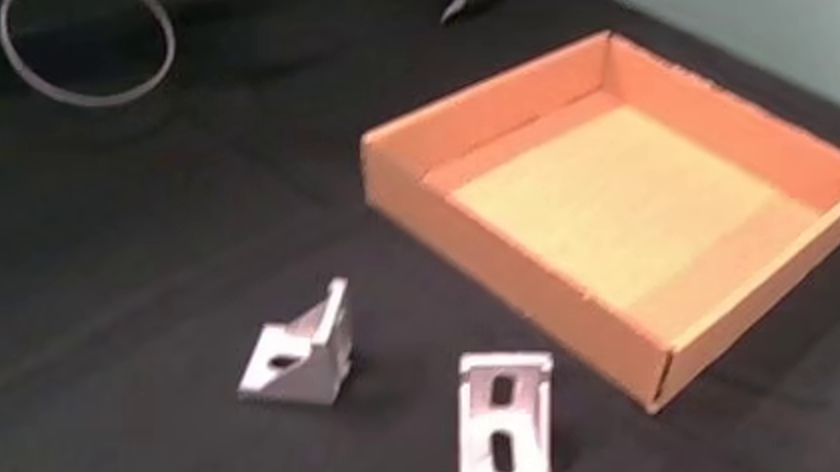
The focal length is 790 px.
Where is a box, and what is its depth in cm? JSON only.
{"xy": [497, 243], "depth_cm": 36.6}
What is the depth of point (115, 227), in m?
0.393
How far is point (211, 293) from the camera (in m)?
0.368
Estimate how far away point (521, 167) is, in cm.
46.5
